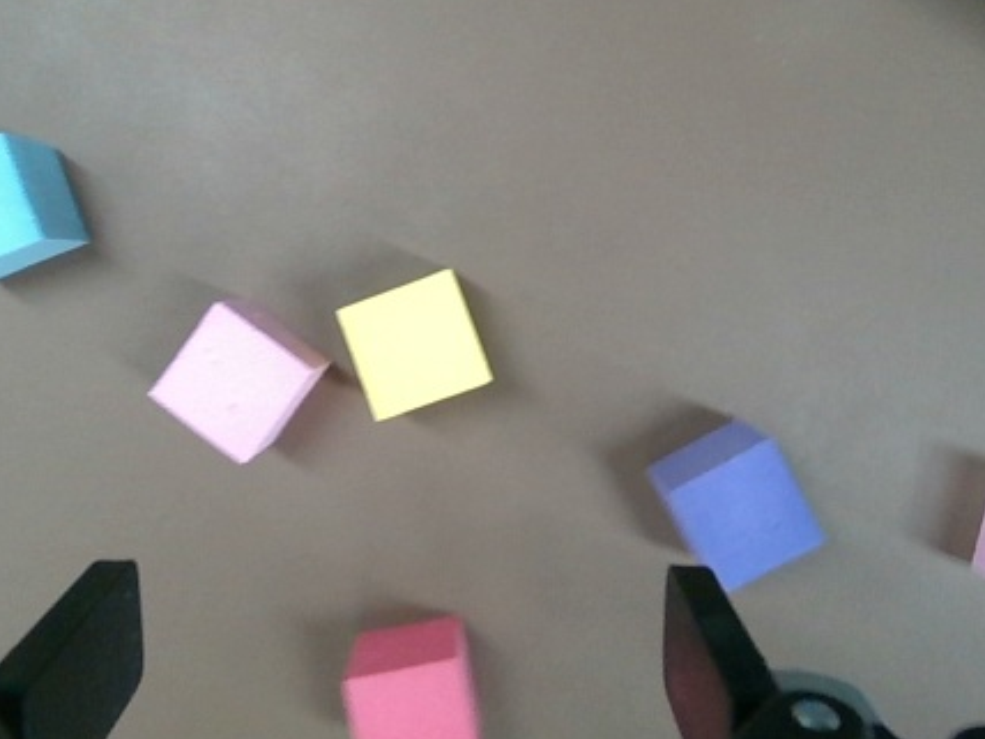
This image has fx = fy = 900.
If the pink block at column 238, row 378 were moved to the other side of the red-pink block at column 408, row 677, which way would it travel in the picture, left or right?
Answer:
right
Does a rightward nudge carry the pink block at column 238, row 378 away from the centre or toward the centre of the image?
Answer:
toward the centre
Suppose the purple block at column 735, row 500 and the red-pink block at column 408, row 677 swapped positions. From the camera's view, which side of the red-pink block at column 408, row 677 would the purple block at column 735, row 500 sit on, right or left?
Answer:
left
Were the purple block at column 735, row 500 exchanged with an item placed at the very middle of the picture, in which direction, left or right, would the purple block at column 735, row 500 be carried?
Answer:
left
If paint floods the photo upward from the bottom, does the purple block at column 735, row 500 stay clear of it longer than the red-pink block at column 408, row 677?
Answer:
yes
